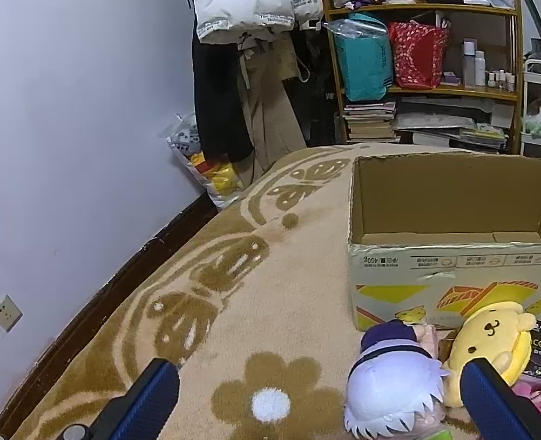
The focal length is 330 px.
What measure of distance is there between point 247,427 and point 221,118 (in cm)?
108.2

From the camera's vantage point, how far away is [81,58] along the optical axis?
91.8cm

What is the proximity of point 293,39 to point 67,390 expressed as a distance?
1309 mm

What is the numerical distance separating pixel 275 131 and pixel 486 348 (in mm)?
1174

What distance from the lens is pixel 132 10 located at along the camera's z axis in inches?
40.16

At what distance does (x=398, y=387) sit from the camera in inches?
7.28

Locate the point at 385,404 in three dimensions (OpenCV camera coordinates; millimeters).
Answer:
(72, 119, 183)

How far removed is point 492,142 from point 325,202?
3.147ft

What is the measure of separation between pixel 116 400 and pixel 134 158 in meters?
1.229

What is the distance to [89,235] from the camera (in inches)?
41.77

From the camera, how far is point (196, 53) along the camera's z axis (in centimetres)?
110.5

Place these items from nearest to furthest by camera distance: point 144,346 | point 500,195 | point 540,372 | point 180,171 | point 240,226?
point 540,372 < point 500,195 < point 144,346 < point 240,226 < point 180,171

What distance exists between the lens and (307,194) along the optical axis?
0.557m

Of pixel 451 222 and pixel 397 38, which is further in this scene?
pixel 397 38

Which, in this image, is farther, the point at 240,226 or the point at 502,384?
the point at 240,226

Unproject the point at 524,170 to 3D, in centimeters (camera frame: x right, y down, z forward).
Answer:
(27.8, -6.7, 29.1)

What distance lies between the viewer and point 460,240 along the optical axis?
14.06 inches

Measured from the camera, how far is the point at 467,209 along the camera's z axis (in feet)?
1.124

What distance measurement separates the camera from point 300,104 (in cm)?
128.2

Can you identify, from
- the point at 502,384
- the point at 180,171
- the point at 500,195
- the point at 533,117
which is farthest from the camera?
the point at 180,171

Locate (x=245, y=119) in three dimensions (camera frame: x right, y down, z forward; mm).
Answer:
(-101, -379, 1223)

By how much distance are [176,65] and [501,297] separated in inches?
53.91

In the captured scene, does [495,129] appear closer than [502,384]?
No
